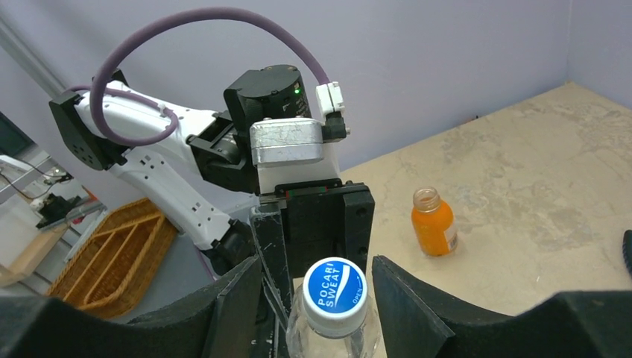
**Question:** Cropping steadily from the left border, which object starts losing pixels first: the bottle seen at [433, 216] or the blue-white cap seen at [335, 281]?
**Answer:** The blue-white cap.

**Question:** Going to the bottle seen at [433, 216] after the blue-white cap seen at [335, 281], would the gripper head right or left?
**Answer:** Right.

